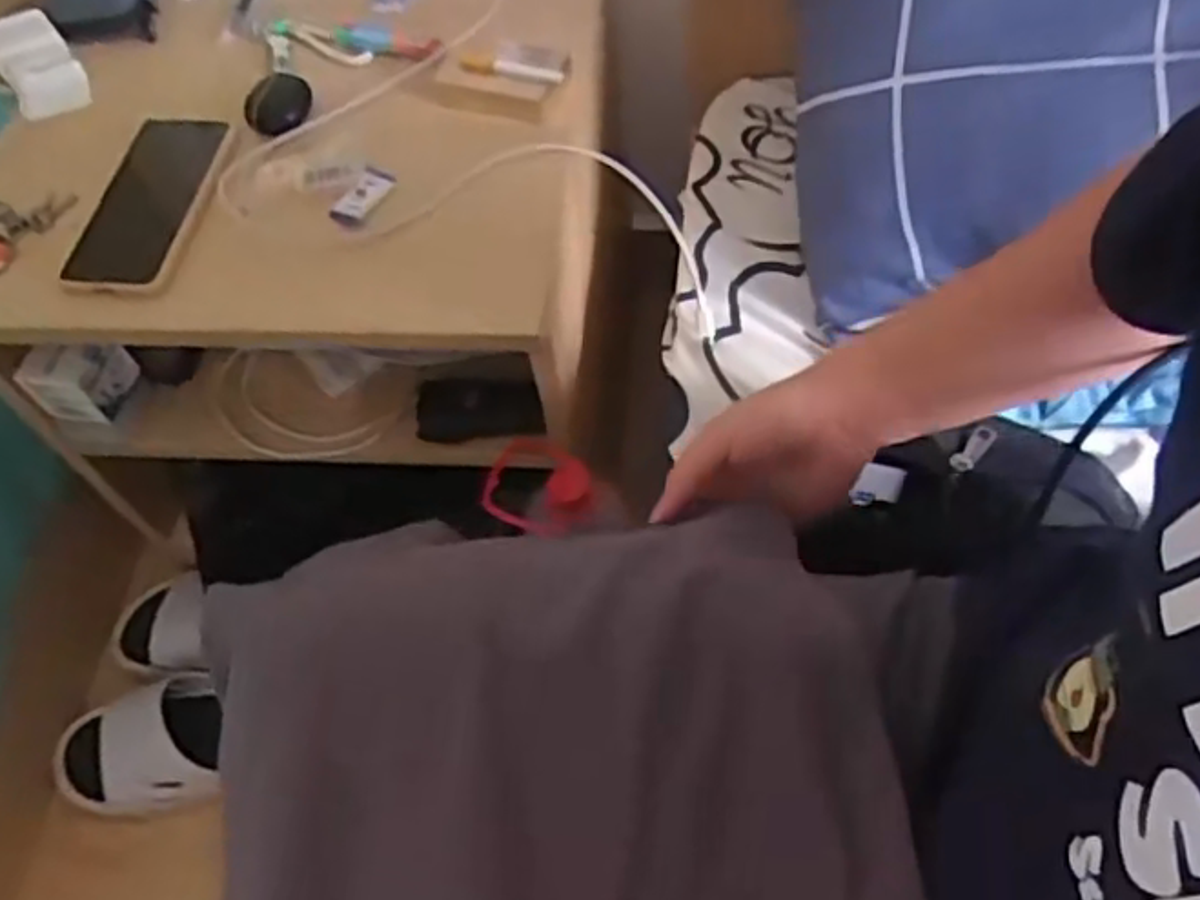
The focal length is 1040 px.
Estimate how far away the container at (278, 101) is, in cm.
78.0
